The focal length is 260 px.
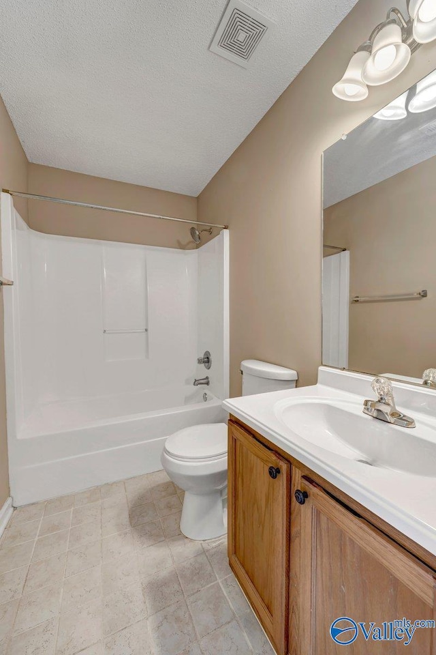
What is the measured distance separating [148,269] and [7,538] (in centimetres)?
215

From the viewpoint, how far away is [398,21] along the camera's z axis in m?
0.90

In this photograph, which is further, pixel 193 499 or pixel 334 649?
pixel 193 499

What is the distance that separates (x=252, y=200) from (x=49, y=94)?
4.45 ft

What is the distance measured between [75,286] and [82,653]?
7.40 ft

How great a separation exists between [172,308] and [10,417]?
63.2 inches

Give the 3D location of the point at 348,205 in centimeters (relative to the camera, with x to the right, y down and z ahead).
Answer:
(57, -53, 113)

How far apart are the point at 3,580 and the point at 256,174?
2.54m

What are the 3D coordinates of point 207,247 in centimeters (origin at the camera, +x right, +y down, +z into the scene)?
(-10, -78, 255)

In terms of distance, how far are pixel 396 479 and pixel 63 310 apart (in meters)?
2.55

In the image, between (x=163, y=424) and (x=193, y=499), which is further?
(x=163, y=424)

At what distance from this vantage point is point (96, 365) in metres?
2.46

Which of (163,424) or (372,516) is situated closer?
(372,516)

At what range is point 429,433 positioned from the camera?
0.75m

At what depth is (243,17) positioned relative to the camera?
1.14m

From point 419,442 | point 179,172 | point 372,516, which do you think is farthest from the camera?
point 179,172

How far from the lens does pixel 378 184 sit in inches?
40.1

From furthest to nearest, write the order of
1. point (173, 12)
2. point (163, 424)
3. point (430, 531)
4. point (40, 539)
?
point (163, 424)
point (40, 539)
point (173, 12)
point (430, 531)

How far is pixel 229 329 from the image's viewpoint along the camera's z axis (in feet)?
7.20

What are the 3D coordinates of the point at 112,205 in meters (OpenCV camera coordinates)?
(-1.01, -1.17, 2.49)

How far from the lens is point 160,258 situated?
8.83ft

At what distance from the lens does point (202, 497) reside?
4.46 ft

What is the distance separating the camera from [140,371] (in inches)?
104
